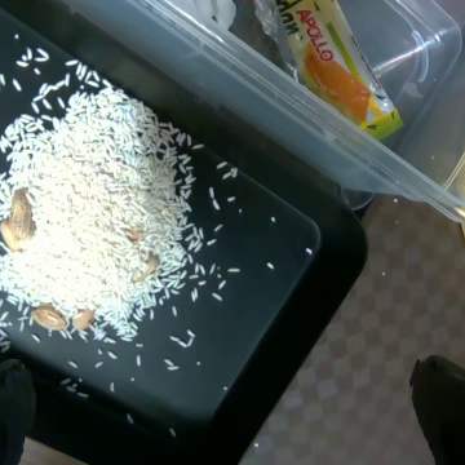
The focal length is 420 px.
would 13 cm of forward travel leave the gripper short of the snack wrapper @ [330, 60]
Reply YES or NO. YES
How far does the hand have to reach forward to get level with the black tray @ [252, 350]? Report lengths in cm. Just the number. 13.7
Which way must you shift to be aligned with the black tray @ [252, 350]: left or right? right
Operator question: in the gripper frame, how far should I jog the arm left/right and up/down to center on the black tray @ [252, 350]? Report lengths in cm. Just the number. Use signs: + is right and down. (2.1, 11.3)
